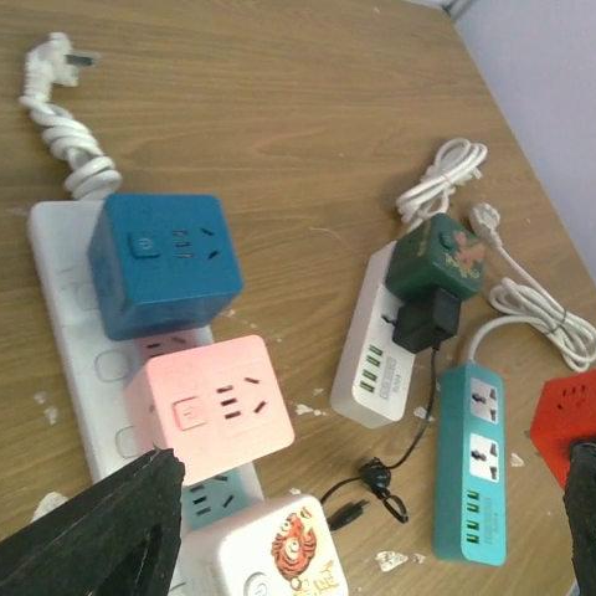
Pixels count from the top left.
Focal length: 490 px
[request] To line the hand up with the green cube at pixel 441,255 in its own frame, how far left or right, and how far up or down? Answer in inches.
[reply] 2.1 inches right; 2.1 inches down
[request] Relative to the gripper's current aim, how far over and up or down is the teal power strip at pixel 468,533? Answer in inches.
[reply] 2.9 inches right; 9.4 inches down
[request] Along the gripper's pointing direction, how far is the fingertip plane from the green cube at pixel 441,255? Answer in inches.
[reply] 10.8 inches
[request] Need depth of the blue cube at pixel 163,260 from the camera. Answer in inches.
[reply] 9.4 inches
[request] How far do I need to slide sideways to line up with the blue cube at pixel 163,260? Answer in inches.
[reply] 4.0 inches left
